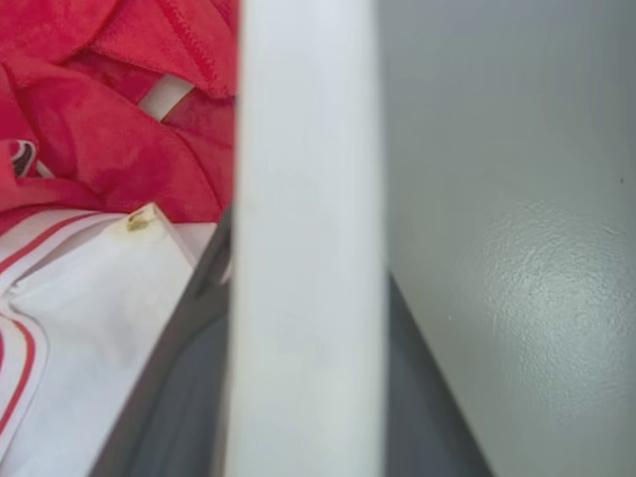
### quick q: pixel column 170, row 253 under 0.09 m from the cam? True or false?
False

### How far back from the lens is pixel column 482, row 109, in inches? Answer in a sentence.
The estimated depth of pixel column 482, row 109 from the camera is 7.4 in.

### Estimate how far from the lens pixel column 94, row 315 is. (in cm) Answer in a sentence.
Relative to the camera, pixel column 94, row 315 sits at a depth of 14.5 cm.

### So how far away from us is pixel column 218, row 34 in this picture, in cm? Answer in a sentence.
Measured from the camera, pixel column 218, row 34 is 16.2 cm away.

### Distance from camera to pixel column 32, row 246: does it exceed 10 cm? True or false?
True

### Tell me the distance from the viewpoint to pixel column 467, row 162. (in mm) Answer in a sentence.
From where the picture was taken, pixel column 467, row 162 is about 190 mm away.

